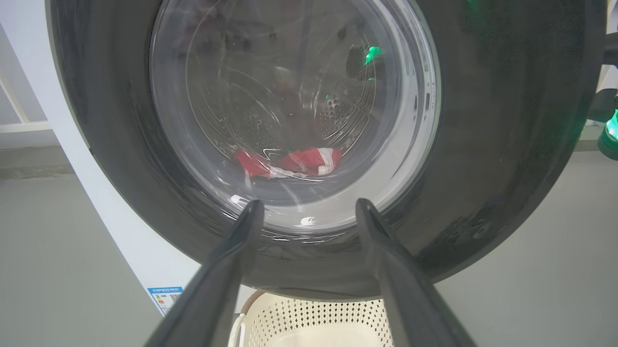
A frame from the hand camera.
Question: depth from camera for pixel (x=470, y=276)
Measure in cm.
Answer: around 63.0 centimeters

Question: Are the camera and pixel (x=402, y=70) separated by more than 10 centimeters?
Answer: yes

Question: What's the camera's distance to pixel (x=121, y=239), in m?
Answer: around 0.387 meters

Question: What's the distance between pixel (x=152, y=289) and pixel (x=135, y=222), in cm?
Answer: around 17.6 centimeters

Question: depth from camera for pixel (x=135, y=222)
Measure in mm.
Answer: around 371 millimeters

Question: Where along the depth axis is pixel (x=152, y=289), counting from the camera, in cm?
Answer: around 46.1 centimeters

